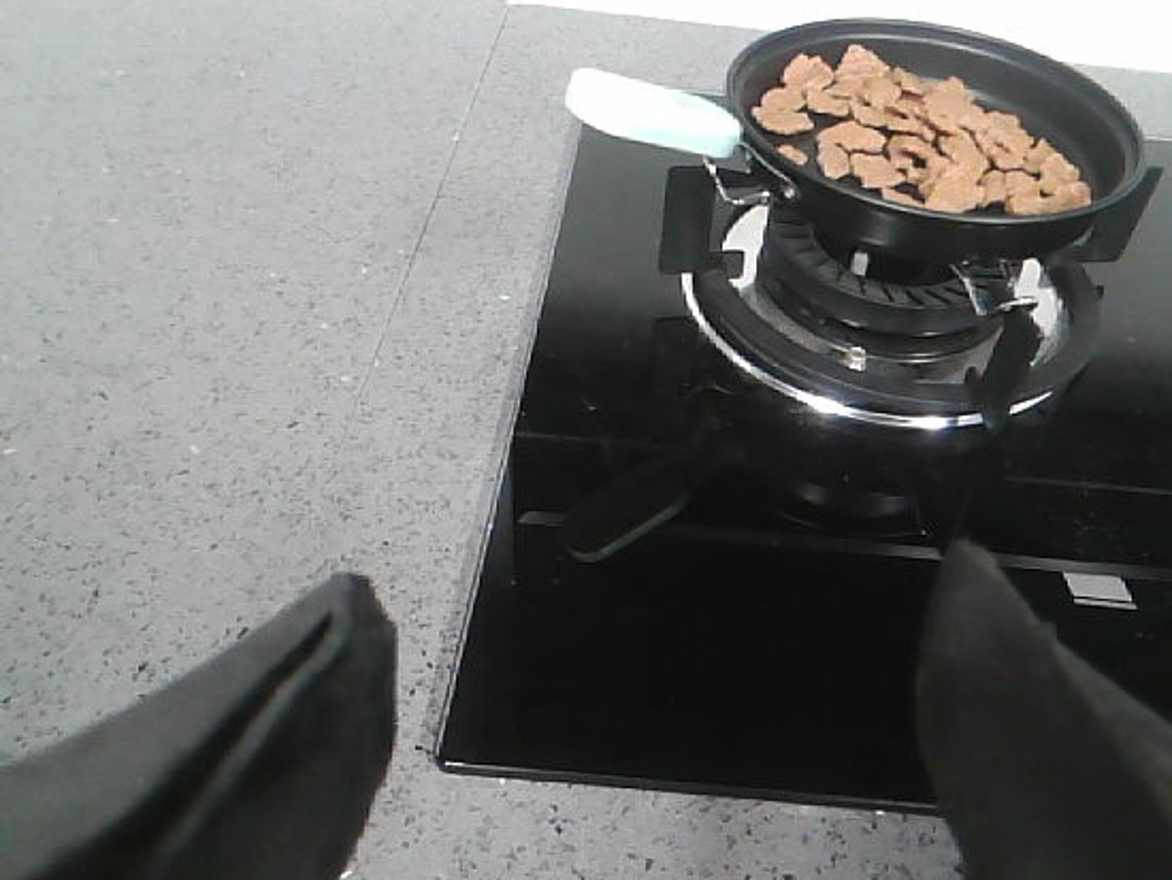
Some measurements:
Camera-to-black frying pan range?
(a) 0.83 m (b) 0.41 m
(b)
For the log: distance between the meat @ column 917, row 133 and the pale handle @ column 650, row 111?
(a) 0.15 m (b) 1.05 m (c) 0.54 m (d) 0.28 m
(a)
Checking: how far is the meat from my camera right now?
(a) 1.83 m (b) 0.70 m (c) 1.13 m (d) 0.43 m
(d)
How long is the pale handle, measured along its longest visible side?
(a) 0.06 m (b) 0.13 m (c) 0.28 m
(a)
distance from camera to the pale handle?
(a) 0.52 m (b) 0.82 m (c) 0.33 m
(c)
